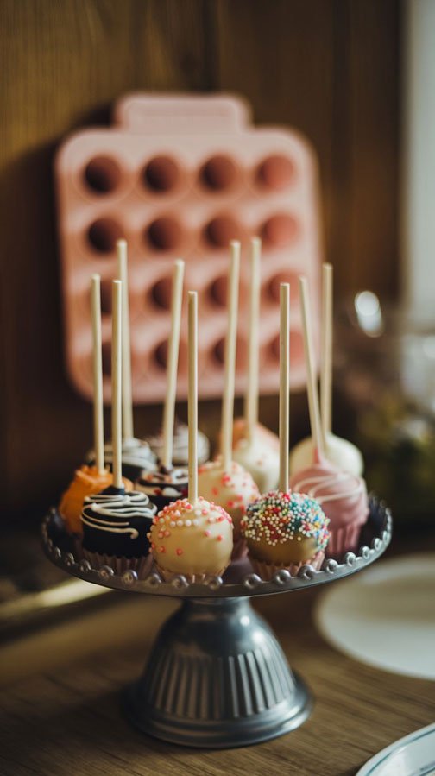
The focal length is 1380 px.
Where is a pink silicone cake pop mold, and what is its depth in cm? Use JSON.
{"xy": [188, 228], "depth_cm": 91.8}
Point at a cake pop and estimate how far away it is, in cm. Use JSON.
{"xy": [223, 469], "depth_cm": 72.7}
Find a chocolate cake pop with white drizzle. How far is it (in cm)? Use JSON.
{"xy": [117, 506], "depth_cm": 69.1}
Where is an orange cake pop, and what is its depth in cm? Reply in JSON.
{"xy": [95, 471], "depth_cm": 73.6}
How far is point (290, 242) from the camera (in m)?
0.955
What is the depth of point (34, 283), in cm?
90.4
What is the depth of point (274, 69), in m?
0.994
